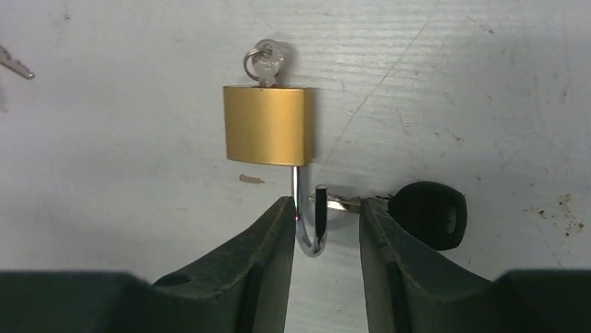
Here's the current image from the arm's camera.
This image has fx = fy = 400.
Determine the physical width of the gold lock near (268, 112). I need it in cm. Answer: 3.7 centimetres.
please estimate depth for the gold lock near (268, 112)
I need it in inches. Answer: 6.1 inches.
